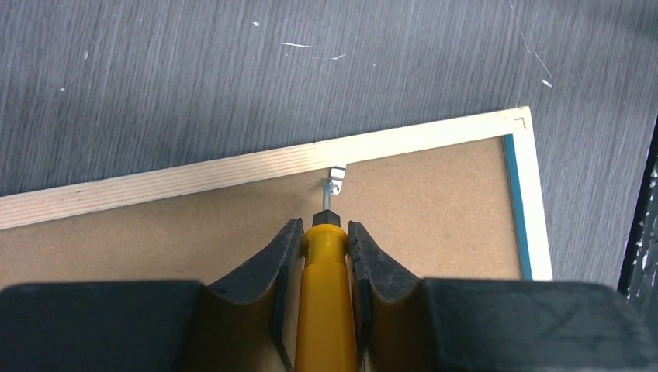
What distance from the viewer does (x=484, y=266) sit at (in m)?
0.213

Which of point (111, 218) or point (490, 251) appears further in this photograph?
point (490, 251)

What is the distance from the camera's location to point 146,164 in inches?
7.21

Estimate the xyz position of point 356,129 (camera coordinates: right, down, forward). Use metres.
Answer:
(0.017, -0.036, 0.204)

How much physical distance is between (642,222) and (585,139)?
0.080 meters

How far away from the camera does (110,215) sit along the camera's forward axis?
0.570ft

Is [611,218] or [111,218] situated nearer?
[111,218]

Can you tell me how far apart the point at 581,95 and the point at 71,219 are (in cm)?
32.5

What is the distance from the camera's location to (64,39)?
6.80 inches

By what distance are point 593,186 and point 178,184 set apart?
276mm

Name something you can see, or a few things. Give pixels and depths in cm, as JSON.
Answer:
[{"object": "yellow-handled screwdriver", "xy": [326, 303], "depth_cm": 9.5}]

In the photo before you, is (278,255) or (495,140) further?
(495,140)

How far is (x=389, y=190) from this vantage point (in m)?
0.200

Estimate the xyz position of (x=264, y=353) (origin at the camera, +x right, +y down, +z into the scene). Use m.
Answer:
(-0.013, 0.033, 0.067)

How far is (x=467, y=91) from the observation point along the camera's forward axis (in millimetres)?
216

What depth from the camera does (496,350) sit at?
0.030 metres

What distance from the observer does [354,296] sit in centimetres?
10.2

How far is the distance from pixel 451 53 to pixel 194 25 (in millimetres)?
155
